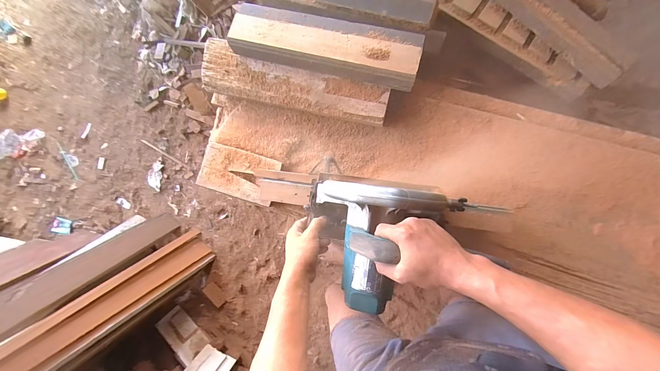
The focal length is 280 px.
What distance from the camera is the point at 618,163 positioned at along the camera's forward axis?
588mm

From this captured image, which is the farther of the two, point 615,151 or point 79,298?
point 79,298

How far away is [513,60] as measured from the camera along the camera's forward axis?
2.089 ft

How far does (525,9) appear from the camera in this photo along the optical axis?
24.68 inches

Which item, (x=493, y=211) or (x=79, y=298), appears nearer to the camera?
(x=493, y=211)

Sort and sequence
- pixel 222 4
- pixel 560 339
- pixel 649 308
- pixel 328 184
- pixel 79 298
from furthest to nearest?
pixel 222 4, pixel 79 298, pixel 649 308, pixel 328 184, pixel 560 339

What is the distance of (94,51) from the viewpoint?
1405 millimetres

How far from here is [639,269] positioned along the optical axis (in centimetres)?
58.2

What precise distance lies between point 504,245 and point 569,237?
0.439 feet

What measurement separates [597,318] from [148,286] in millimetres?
1339

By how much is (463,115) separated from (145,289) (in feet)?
4.213

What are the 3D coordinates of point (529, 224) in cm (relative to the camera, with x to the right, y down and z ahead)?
(44.5, 8.7, 62.0)

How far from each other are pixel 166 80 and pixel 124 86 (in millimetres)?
260

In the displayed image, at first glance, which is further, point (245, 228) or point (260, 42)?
point (245, 228)

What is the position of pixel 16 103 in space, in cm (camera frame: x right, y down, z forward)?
(-164.9, -43.3, 146.2)

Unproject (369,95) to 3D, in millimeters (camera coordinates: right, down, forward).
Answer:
(89, -204, 631)

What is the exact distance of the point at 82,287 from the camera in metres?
1.027

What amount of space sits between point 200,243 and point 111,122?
761mm

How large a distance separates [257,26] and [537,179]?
28.02 inches

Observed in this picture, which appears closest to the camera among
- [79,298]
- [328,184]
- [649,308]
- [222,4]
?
[328,184]

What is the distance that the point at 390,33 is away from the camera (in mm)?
596

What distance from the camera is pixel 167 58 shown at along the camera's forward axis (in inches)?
52.26

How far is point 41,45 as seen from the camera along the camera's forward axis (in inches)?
56.69
